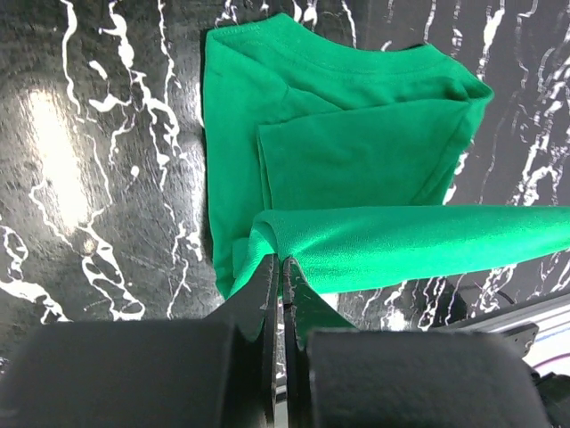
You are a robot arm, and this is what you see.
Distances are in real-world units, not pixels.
what is distance between the spot at pixel <370, 187> and the spot at pixel <364, 179>
about 11 mm
Less than 460 mm between the lens and the spot at pixel <168, 292>? Answer yes or no.
yes
Depth of the spot at pixel <141, 272> from the viewer?
about 281 mm
Looking at this photo, what's the depth of the spot at pixel <293, 125>?
about 268 mm
The spot at pixel <422, 245> to the spot at pixel <293, 125>, how far?
about 142 mm
